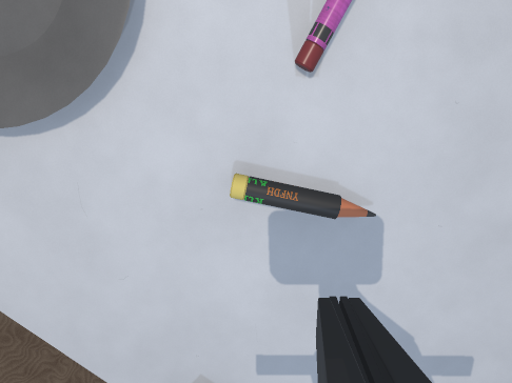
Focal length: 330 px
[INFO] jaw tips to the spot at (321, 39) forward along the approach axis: 109 mm
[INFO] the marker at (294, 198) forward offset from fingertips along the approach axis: 106 mm
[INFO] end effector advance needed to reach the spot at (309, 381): 121 mm
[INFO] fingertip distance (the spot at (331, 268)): 132 mm
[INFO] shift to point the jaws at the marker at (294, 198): left: 4 mm; up: 10 mm
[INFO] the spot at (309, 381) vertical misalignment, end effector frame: down: 144 mm
